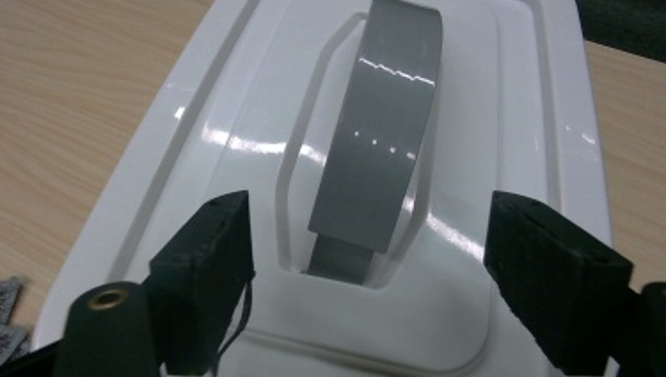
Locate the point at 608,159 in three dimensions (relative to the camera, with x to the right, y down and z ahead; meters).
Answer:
(0.211, -0.023, 0.292)

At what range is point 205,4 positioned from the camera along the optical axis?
396mm

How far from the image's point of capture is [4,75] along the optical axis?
0.354 m

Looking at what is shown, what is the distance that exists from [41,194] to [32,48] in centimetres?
17.4

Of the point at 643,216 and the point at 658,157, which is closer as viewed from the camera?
the point at 643,216

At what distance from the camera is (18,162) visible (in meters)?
0.306

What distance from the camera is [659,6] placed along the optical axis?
132.0cm

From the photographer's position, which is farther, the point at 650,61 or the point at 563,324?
the point at 650,61

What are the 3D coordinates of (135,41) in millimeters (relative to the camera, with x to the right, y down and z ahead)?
(-190, -141, 372)

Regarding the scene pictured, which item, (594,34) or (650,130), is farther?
(594,34)

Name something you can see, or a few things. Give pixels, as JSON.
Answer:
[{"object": "grey handle", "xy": [379, 137]}]

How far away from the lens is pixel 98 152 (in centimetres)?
30.9

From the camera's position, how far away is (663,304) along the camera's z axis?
0.202 ft

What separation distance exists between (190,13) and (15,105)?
0.584 ft

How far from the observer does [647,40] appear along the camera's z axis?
123.9 cm

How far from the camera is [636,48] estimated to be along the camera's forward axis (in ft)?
4.008

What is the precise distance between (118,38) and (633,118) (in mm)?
467

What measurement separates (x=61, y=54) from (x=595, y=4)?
160.4 cm
